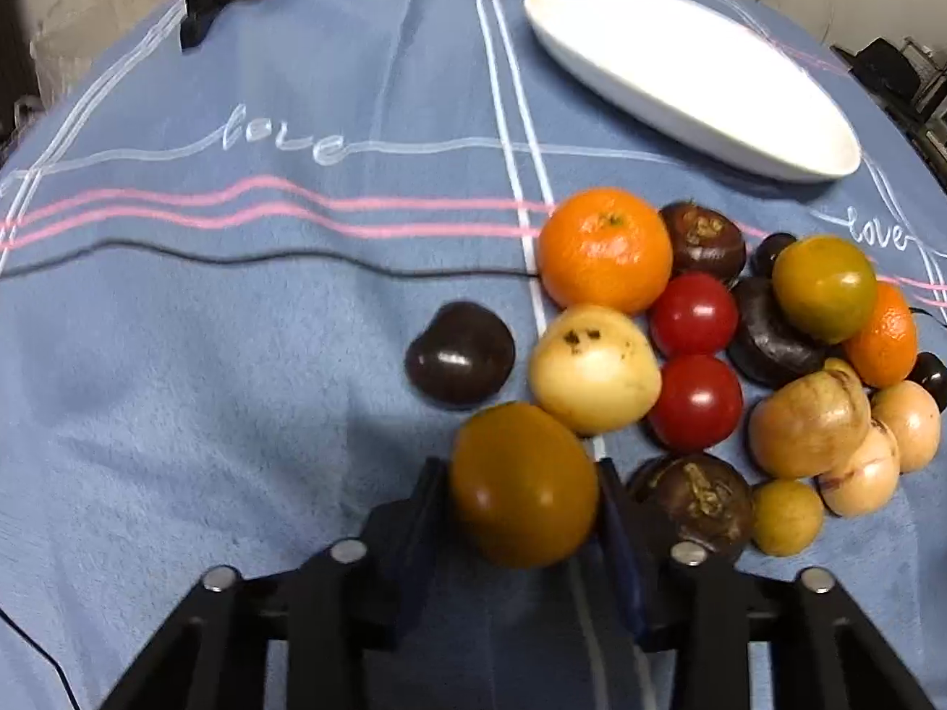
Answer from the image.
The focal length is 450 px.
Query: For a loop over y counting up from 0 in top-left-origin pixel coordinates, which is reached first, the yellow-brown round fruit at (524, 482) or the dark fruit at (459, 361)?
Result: The dark fruit.
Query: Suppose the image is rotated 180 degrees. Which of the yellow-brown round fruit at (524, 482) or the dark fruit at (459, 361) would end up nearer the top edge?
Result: The yellow-brown round fruit.
